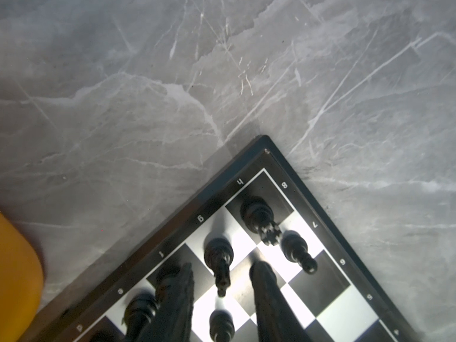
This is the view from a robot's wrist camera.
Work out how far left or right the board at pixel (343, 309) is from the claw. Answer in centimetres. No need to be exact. It comes to 8 centimetres to the right.
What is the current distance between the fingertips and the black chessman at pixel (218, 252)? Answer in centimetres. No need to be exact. About 2 centimetres.
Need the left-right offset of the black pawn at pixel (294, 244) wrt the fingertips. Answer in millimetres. 44 millimetres to the right to line up with the black pawn at pixel (294, 244).
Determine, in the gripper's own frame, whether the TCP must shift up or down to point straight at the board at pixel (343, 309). For pointing at the board at pixel (343, 309), the required vertical shift in the gripper's own frame is down.
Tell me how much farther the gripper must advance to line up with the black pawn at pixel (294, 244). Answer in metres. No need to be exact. Approximately 0.03 metres.
